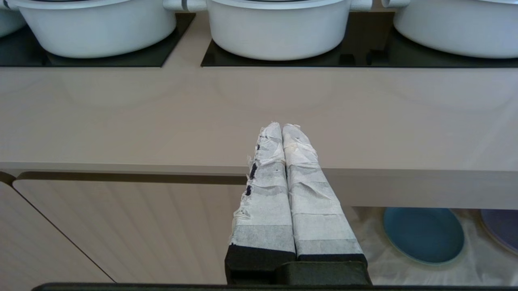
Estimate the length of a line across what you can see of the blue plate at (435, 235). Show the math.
True span ≈ 18.2 cm
Endpoints: (387, 235), (464, 236)
Apparent span = sqrt((464 - 387)^2 + (236 - 235)^2) = 77 px
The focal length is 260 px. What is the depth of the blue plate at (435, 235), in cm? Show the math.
Distance from the camera = focal length * true span / apparent span = 260 * 18.2 / 77 = 61.5 cm
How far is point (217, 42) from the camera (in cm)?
54.6
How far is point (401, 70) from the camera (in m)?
0.485
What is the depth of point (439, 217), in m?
0.688
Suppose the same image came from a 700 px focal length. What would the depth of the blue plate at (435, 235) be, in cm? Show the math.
Distance from the camera = focal length * true span / apparent span = 700 * 18.2 / 77 = 165.5 cm
